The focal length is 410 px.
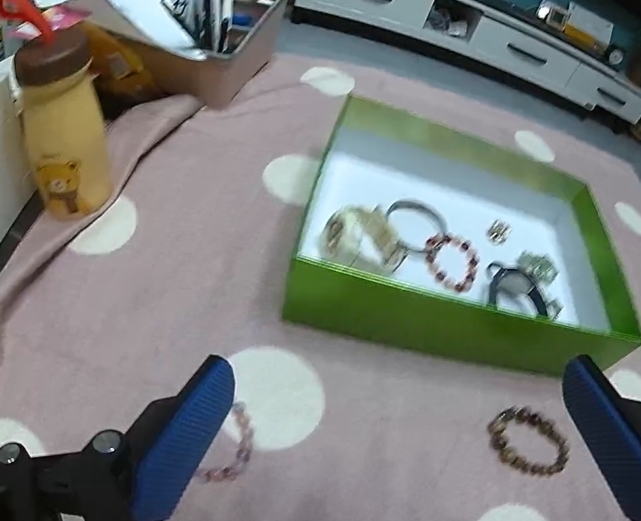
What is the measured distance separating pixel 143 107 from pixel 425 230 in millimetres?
304

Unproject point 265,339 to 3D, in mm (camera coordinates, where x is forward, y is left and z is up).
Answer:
(272, 39, -53)

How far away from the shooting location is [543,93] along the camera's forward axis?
179.3 centimetres

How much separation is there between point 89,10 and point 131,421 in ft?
1.03

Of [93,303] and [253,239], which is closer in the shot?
[93,303]

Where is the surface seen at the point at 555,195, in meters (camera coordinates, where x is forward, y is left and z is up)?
(0.383, -0.254, 0.070)

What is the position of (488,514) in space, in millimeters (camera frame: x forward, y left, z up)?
(215, -103, -172)

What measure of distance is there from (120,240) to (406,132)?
275 mm

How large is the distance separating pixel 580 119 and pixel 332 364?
230.5 centimetres

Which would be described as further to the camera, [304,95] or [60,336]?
[304,95]

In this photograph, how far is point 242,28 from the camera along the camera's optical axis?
1.289ft

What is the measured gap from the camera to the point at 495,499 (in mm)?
222

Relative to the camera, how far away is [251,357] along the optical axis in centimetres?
26.2

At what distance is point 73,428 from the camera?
202 millimetres

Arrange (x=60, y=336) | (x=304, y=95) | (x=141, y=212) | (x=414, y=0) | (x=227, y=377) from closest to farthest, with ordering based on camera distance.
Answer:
(x=227, y=377), (x=60, y=336), (x=141, y=212), (x=304, y=95), (x=414, y=0)

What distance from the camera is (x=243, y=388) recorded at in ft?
0.81

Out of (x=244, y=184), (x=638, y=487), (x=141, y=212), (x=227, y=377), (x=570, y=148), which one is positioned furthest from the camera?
(x=570, y=148)

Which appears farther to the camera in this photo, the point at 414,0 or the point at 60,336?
the point at 414,0

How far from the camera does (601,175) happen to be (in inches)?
21.46

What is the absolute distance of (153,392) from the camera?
0.23m

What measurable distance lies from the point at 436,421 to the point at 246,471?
0.13m

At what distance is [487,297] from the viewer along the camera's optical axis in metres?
0.33

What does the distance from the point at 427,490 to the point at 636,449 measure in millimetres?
198
